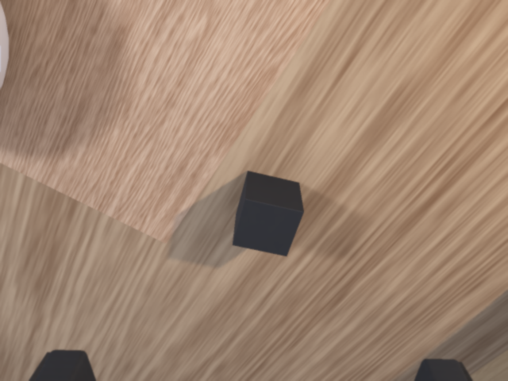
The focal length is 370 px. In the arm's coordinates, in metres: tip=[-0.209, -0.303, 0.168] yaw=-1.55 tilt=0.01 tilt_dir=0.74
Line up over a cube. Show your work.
Cube: at (267, 213)
Spot straight below the gripper: (260, 110)
Offset right in the picture ≈ 0.007 m
Offset up in the picture ≈ -0.065 m
Picture right, in the arm's axes = (cos(yaw), sin(yaw)) = (cos(-1.55), sin(-1.55)) = (0.021, -1.000)
Picture up, in the arm's axes = (-sin(yaw), cos(yaw)) = (1.000, 0.021)
Move = offset right × picture right + offset up × picture up = 0.007 × (0.021, -1.000) + (-0.065) × (1.000, 0.021) = (-0.065, -0.008) m
Goal = tip + move = (-0.209, -0.303) + (-0.065, -0.008) = (-0.274, -0.311) m
Distance to move = √((-0.065)² + (-0.008)²) = 0.065 m
Already lined up (within 0.02 m)? 0.065 ≥ 0.02, so no
